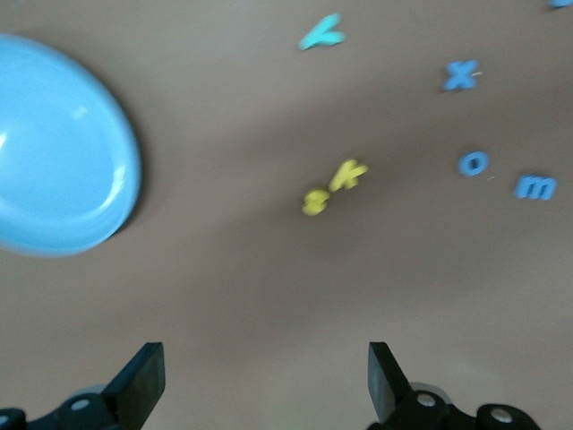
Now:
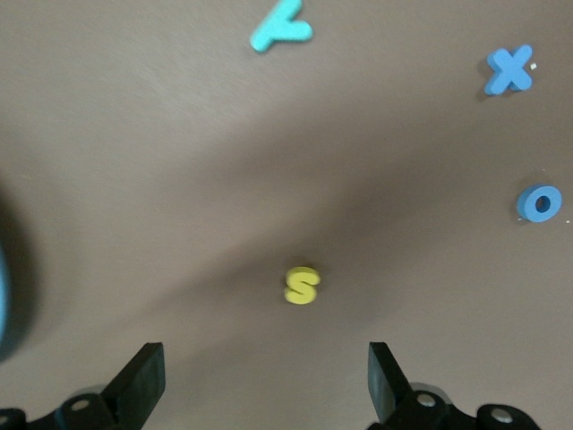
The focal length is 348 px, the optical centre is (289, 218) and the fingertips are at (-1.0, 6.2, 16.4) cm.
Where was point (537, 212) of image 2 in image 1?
[470, 169]
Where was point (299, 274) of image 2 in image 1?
[314, 194]
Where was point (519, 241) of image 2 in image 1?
[457, 188]
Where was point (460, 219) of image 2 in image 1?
[419, 170]
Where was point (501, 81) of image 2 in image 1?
[453, 82]
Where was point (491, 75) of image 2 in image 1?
[447, 77]
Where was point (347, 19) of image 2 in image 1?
[364, 32]
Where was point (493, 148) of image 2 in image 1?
[445, 124]
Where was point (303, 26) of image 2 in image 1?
[335, 35]
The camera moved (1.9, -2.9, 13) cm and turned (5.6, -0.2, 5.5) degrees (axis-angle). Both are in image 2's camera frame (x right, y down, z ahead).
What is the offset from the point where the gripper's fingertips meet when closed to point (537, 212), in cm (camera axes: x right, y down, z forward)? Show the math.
In image 1: (470, 169)
Lens distortion: small
With the camera's turn undone = (470, 169) rotated by (-5.6, 0.2, -5.5) degrees = (466, 186)
Parallax in x = 466 - 537 = -71 px
Pixels from centre = 466 - 289 = 177 px
Depth = (focal length * move right - pixels from centre * move ahead) / parallax = (348 * 1.9 - 177 * 13) / (-71) = (661.2 - 2301) / (-71) = -1639.8 / (-71) = 23.1 cm
Right of the camera ~ 16.7 cm
Down from the camera ~ -0.4 cm
From the fingertips = (right, down, depth) - fingertips = (16.7, -0.4, 23.1) - (-1.0, 6.2, 16.4) = (17.7, -6.6, 6.7) cm
Between the fingers? no
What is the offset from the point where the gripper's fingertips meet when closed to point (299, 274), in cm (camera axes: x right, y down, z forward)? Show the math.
In image 1: (314, 194)
Lens distortion: small
With the camera's turn undone = (314, 194) rotated by (-5.6, 0.2, -5.5) degrees = (314, 226)
Parallax in y = 226 - 274 = -48 px
Pixels from centre = 226 - 218 = 8 px
Depth = (focal length * move down - pixels from centre * move ahead) / parallax = (348 * (-2.9) - 8 * 13) / (-48) = (-1009.2 - 104) / (-48) = -1113.2 / (-48) = 23.2 cm
Right of the camera = (x - centre x) * depth / focal length = (299 - 289) * 23.2 / 348 = 0.7 cm
Down from the camera = (y - centre y) * depth / focal length = (274 - 218) * 23.2 / 348 = 3.7 cm
From the fingertips = (right, down, depth) - fingertips = (0.7, 3.7, 23.2) - (-1.0, 6.2, 16.4) = (1.7, -2.5, 6.8) cm
Between the fingers? no
